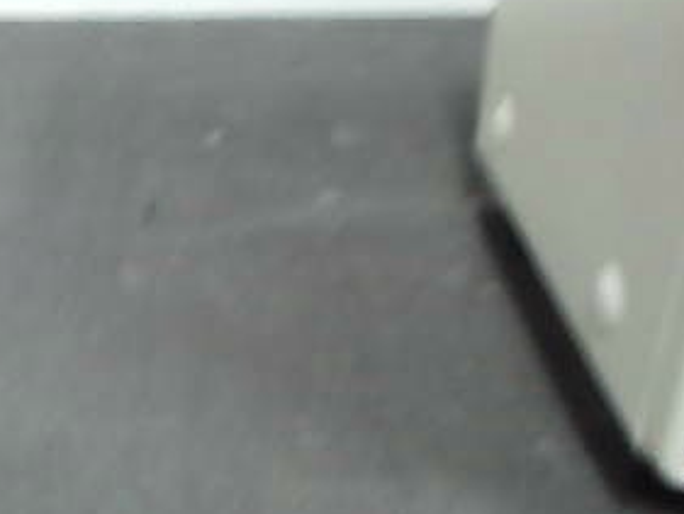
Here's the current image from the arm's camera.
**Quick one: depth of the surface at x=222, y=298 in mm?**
Close to 404 mm.

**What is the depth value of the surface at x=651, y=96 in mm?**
The camera is 286 mm from the surface at x=651, y=96.

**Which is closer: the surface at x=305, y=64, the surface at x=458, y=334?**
That would be the surface at x=458, y=334.

